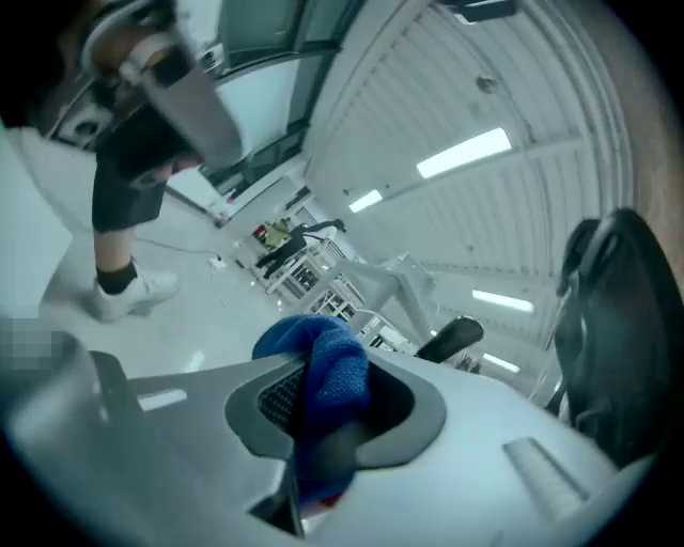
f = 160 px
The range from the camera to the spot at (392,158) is 91.4 in.
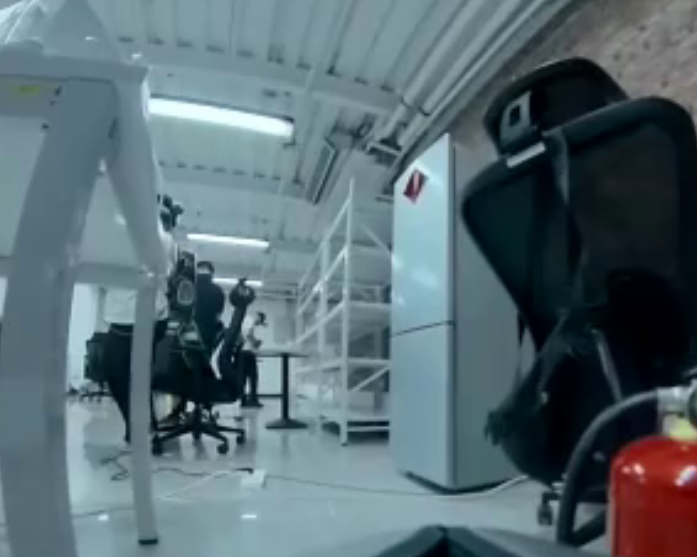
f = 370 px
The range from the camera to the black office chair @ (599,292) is 22.2 in.
